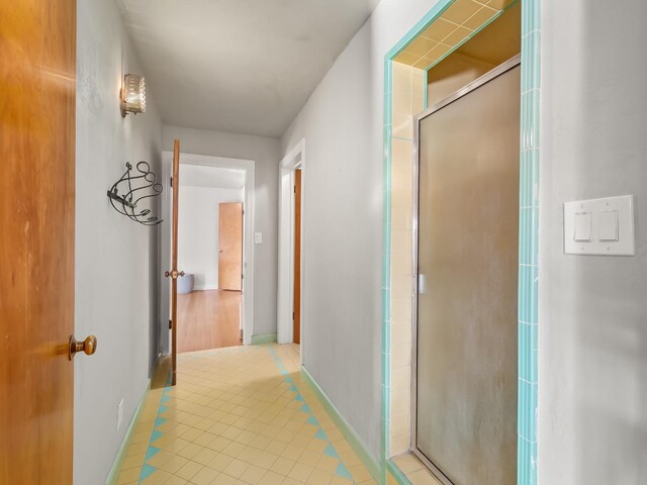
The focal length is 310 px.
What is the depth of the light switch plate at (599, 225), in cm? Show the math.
Edges: (563, 226), (634, 226)
True size: about 16.0 cm
Size in pixels = 634 - 563 = 71 px
Depth = focal length * true size / size in pixels = 310 * 16.0 / 71 = 69.9 cm
